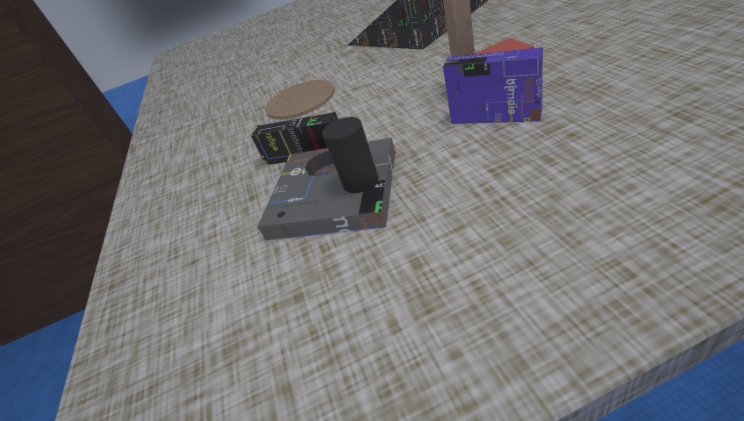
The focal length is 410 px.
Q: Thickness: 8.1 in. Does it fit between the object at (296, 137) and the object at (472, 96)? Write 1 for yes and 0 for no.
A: 0
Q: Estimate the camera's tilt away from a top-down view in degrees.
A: About 51°.
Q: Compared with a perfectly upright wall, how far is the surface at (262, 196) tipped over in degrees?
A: About 90°.
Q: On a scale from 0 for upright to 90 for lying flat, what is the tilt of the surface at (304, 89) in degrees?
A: About 90°.
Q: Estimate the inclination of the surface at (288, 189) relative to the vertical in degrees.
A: About 90°.
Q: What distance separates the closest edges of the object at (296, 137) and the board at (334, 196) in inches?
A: About 0.4 in.
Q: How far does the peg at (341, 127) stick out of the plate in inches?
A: About 1.8 in.
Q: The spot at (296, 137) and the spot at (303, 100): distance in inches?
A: About 5.0 in.
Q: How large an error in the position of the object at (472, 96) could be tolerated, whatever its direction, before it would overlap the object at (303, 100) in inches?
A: About 6.3 in.
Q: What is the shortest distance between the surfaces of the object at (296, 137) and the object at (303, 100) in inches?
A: About 2.8 in.
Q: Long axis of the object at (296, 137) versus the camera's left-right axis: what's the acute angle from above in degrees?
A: About 9°.
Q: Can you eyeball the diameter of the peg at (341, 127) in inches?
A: About 1.1 in.
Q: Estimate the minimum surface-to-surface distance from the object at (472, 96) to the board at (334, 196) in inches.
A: About 2.2 in.
